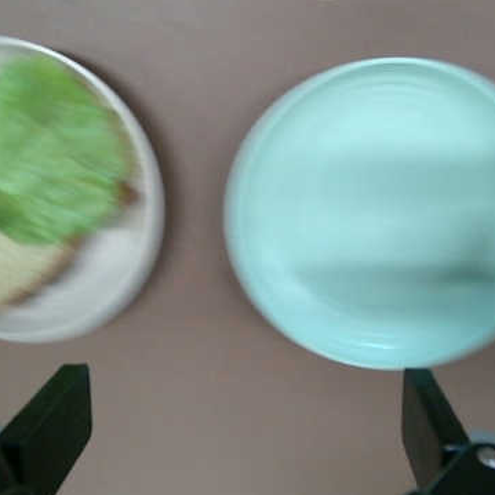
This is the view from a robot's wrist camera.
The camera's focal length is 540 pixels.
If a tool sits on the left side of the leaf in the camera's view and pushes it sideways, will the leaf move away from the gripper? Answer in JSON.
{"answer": "no"}
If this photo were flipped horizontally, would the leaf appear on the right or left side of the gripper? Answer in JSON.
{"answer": "right"}
